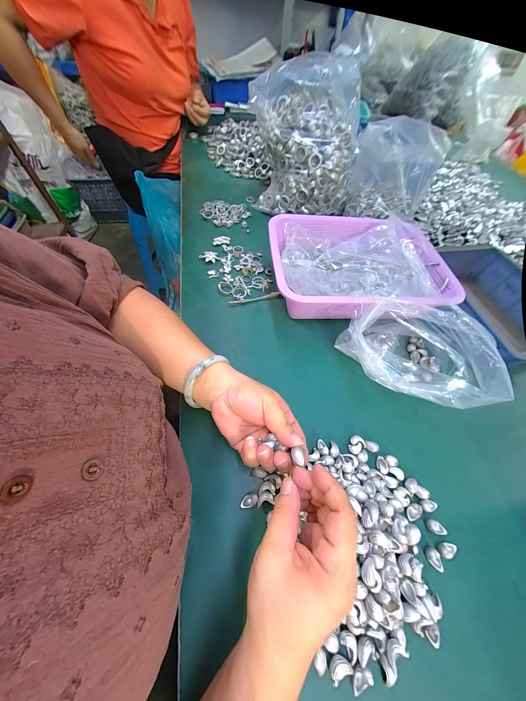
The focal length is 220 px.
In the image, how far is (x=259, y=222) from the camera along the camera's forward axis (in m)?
0.537

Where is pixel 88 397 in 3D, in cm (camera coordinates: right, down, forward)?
(-12.1, 3.3, 15.3)

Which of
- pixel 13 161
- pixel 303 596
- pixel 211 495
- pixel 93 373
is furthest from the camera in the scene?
pixel 13 161

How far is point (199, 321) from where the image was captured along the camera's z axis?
37.6cm

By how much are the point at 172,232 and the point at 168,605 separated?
0.777m

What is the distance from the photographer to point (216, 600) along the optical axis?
0.207 meters

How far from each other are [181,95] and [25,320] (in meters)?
0.912

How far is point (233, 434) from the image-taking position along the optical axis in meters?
0.237

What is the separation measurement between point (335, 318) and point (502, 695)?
0.419 metres

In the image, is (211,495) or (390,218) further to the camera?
(390,218)

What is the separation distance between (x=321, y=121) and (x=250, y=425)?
0.589 meters

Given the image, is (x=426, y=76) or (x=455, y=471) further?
(x=426, y=76)

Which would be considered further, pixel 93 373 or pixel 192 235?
pixel 192 235

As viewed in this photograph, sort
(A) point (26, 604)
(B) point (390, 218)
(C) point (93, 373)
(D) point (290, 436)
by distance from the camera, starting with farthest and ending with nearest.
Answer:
(B) point (390, 218) > (D) point (290, 436) > (C) point (93, 373) > (A) point (26, 604)

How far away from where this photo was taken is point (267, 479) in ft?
0.840

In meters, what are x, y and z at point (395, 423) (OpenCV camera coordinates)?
(0.189, 0.104, 0.314)

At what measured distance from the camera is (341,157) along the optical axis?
0.447 metres

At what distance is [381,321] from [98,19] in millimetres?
924

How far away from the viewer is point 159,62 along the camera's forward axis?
1.954ft

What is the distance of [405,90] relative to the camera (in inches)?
35.85

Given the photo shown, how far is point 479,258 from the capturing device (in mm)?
456

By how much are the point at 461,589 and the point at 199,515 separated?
28.3 centimetres

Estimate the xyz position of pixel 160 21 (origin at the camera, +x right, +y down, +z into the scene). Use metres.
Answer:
(-0.265, -0.855, 0.572)
